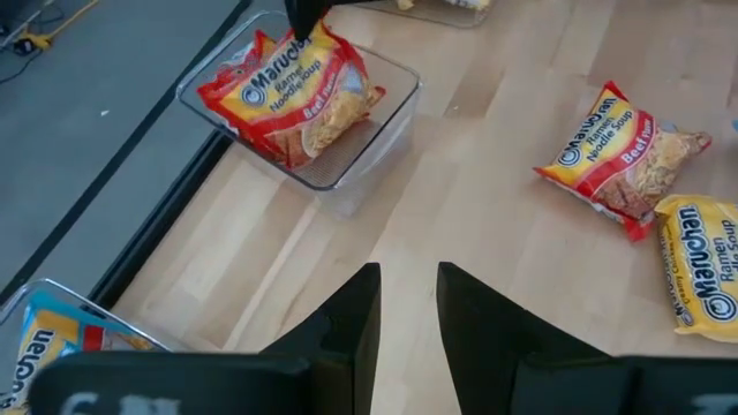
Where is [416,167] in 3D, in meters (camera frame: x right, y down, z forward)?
(0.052, -0.051, 0.432)

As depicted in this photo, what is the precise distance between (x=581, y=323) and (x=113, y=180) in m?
1.758

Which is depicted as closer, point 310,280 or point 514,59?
point 310,280

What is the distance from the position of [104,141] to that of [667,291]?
78.51 inches

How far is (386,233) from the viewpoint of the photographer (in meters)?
0.404

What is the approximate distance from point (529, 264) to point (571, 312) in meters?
0.056

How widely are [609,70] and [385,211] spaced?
323mm

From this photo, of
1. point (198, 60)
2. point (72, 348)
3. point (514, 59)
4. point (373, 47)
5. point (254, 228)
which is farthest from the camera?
point (198, 60)

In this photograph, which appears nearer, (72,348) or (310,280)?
(72,348)

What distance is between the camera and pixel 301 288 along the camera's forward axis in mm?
392

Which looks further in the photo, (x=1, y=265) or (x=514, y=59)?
(x=1, y=265)

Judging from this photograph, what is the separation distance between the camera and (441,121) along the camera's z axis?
455 mm

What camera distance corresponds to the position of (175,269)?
16.69 inches

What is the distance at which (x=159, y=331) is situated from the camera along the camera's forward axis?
0.395 meters

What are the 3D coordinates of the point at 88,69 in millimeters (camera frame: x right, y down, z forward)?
(-1440, -721, 1872)

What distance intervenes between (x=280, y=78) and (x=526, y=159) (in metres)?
0.276

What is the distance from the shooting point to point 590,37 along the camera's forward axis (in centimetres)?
47.4

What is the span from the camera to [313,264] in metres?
0.402

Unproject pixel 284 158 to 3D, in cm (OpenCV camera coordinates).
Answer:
(-8.9, -5.4, 37.7)

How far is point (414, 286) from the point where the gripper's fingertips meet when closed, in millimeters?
273

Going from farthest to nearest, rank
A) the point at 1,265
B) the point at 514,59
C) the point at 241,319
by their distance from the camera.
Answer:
1. the point at 1,265
2. the point at 514,59
3. the point at 241,319

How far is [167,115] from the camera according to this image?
1648 mm

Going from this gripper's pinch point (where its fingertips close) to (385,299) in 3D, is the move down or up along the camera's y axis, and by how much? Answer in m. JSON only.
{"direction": "down", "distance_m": 0.068}

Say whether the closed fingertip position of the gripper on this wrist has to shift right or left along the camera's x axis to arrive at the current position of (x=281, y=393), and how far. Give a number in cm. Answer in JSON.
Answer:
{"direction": "left", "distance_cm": 1.9}

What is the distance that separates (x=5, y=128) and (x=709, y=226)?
2548mm

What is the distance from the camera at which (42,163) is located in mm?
1643

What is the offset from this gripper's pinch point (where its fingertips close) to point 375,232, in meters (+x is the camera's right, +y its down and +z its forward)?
(-0.007, 0.003, 0.297)
